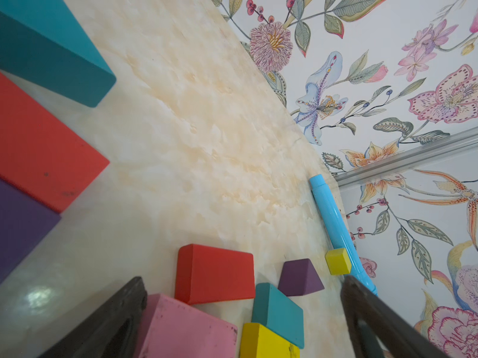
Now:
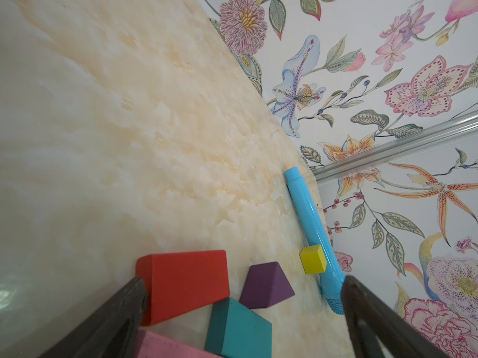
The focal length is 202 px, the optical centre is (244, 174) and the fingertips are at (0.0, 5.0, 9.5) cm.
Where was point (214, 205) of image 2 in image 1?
[255, 208]
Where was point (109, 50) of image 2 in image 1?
[180, 87]
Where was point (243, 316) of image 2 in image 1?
[281, 301]
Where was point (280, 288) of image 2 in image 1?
[312, 281]
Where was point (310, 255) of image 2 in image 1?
[335, 257]
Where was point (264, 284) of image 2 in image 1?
[298, 277]
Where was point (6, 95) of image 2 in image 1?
[131, 131]
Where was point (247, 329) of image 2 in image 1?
[284, 311]
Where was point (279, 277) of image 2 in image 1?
[311, 272]
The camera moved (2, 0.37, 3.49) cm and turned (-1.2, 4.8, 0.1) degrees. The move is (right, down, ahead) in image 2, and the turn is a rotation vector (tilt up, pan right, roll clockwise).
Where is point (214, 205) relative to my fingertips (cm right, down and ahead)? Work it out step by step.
Match in image 1: (255, 208)
Lens distortion: small
Without the rotation = (255, 208) rotated by (1.2, -4.8, -0.1) degrees = (238, 204)
Parallax in x = 238 − 214 = 24 px
Pixels from centre = 238 − 244 = -6 px
Depth = (focal length × move right − pixels from centre × move ahead) ÷ parallax = (202 × 2 − (-6) × 3.49) ÷ 24 = (404 − (-20.94)) ÷ 24 = 424.94 ÷ 24 = 17.7 cm
Right of the camera = (x − centre x) × depth ÷ focal length = (214 − 244) × 17.7 ÷ 202 = -2.6 cm
Down from the camera = (y − centre y) × depth ÷ focal length = (205 − 174) × 17.7 ÷ 202 = 2.7 cm
Offset = (right, down, depth) − fingertips = (-2.6, 2.7, 17.7) − (0.0, 5.0, 9.5) = (-2.6, -2.3, 8.2) cm
If I closed now, would that point be between the fingertips? no
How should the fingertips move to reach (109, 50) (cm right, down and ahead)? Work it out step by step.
Match in image 1: (180, 87)
Lens distortion: small
Without the rotation = (180, 87) rotated by (1.2, -4.8, -0.1) degrees = (160, 79)
Parallax in x = 160 − 109 = 51 px
Pixels from centre = 160 − 244 = -84 px
Depth = (focal length × move right − pixels from centre × move ahead) ÷ parallax = (202 × 2 − (-84) × 3.49) ÷ 51 = (404 − (-293.16)) ÷ 51 = 697.16 ÷ 51 = 13.7 cm
Right of the camera ≈ -9.2 cm
Down from the camera ≈ -7.9 cm
Offset = (right, down, depth) − fingertips = (-9.2, -7.9, 13.7) − (0.0, 5.0, 9.5) = (-9.2, -12.9, 4.2) cm
If I closed now, would that point be between the fingertips? no
